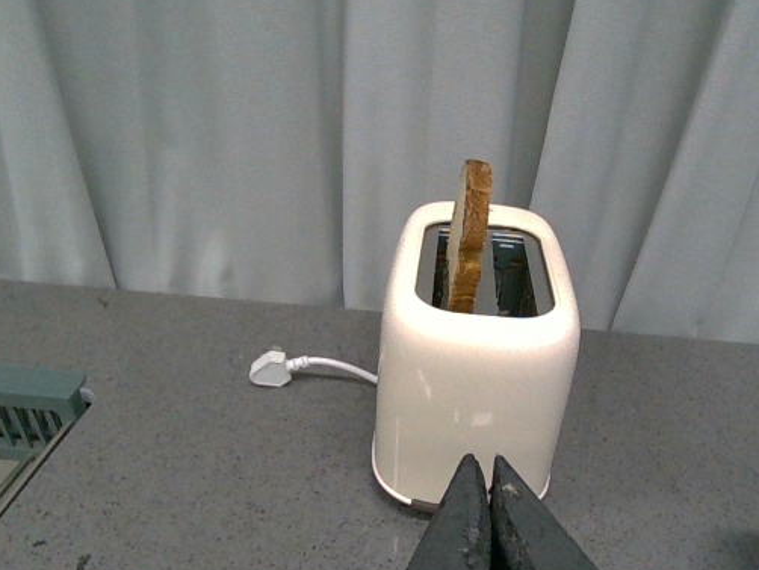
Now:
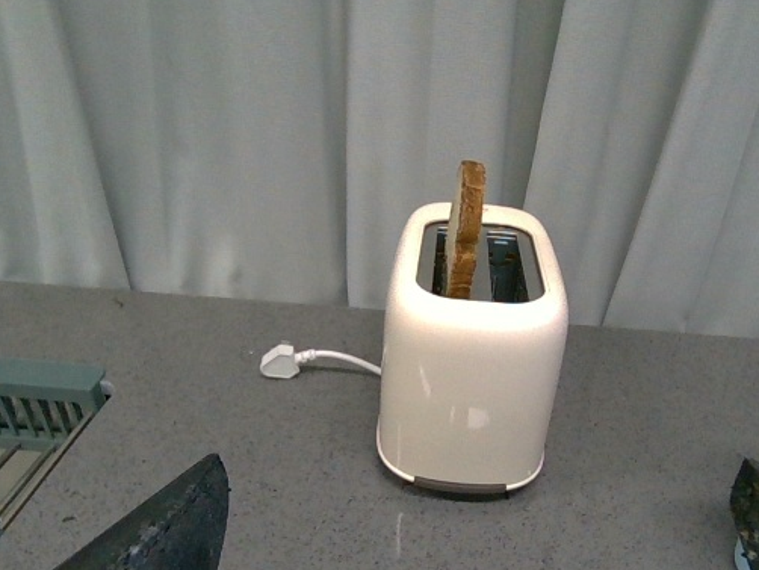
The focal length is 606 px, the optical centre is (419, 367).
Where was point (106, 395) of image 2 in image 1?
[86, 403]
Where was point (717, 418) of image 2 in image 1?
[732, 432]
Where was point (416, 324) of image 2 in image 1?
[415, 339]
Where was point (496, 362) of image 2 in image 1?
[501, 381]
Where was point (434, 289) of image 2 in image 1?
[435, 297]
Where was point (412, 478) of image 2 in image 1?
[409, 501]
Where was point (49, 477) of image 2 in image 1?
[20, 495]
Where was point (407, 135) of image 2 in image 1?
[407, 128]
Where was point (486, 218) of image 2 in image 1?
[491, 220]
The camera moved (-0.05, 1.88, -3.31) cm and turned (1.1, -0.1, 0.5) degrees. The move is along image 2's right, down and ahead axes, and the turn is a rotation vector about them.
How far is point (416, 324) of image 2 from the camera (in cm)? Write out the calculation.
Match in image 1: (415, 339)
Lens distortion: small
Corrected for the turn = (415, 339) rotated by (-1.1, 0.1, -0.5) degrees = (416, 351)
Parallax in y = 351 − 324 = 27 px
Pixels from centre = 351 − 367 = -16 px
Depth = (focal length × move down − pixels from centre × move ahead) / parallax = (606 × 1.88 − (-16) × (-3.31)) / 27 = (1139.28 − 52.96) / 27 = 1086.32 / 27 = 40.2 cm
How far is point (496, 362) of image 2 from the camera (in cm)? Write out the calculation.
Match in image 1: (501, 381)
Lens distortion: small
Corrected for the turn = (501, 381) rotated by (-1.1, 0.1, -0.5) degrees = (502, 392)
Parallax in y = 392 − 362 = 30 px
Pixels from centre = 392 − 367 = 25 px
Depth = (focal length × move down − pixels from centre × move ahead) / parallax = (606 × 1.88 − 25 × (-3.31)) / 30 = (1139.28 − (-82.75)) / 30 = 1222.03 / 30 = 40.7 cm
